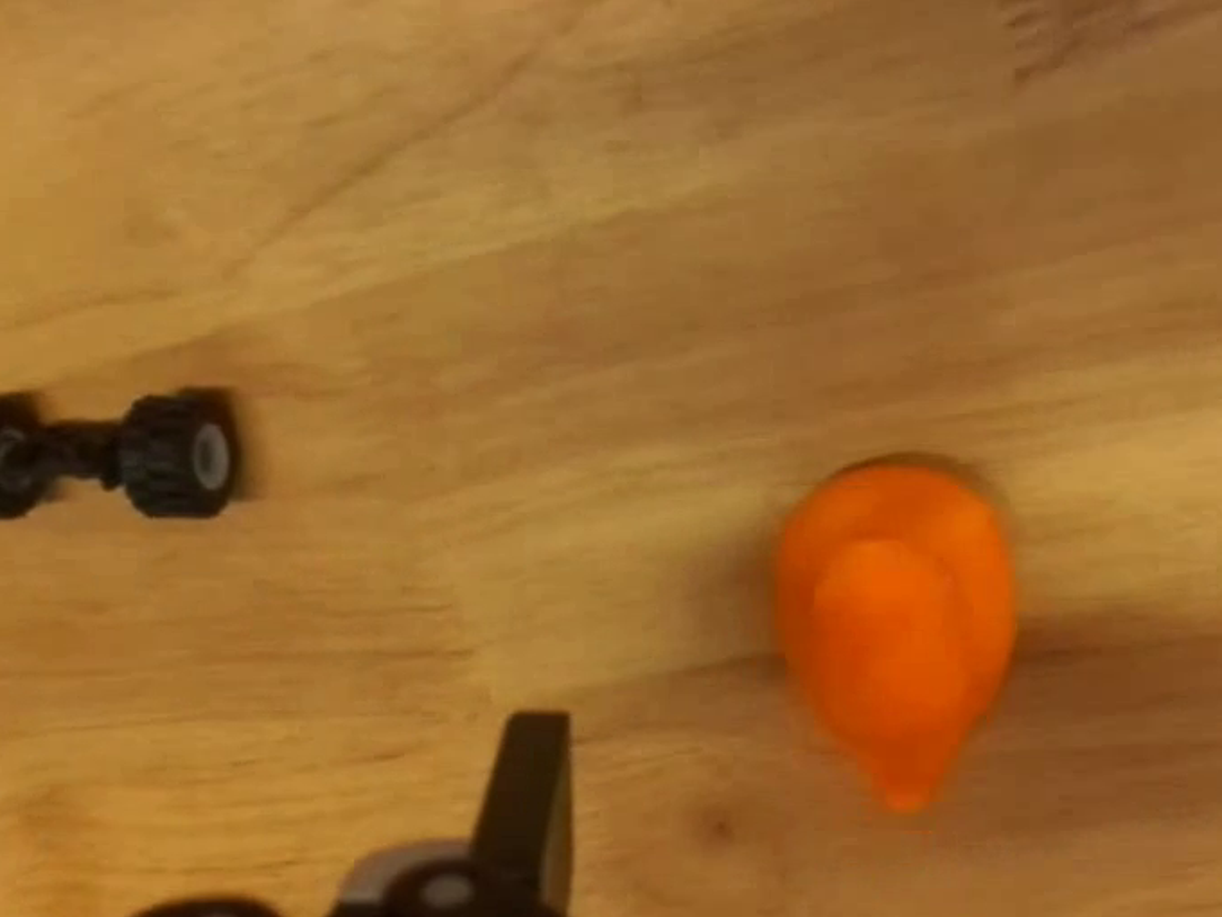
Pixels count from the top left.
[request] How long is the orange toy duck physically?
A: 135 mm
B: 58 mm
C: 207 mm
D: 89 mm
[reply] B
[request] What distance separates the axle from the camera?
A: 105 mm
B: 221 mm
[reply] B
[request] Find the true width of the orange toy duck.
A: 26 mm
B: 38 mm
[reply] B
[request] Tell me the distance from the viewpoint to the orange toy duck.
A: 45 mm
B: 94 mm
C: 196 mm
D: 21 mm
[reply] C
